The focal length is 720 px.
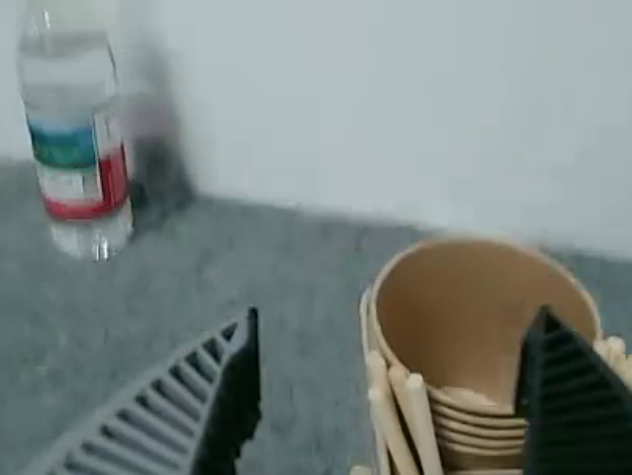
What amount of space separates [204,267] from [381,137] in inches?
6.17

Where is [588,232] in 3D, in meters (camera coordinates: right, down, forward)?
(0.196, -0.004, 0.524)

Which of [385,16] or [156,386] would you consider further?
[385,16]

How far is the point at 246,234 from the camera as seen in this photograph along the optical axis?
1.635 feet

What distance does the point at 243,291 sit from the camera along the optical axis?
46.1 cm

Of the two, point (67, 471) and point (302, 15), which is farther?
point (302, 15)

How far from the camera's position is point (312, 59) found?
19.14 inches

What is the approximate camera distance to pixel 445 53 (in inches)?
18.11

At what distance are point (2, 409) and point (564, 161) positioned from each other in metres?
0.380

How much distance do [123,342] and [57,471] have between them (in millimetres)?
354

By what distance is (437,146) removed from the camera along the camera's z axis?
50.7cm

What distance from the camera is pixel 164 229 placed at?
1.631ft

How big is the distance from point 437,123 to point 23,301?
0.294 m

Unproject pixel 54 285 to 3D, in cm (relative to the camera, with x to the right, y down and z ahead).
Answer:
(-16.5, 3.0, 45.7)

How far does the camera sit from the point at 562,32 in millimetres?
432

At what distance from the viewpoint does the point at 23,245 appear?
477 mm

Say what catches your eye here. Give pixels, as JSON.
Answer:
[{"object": "water bottle", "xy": [73, 108]}]
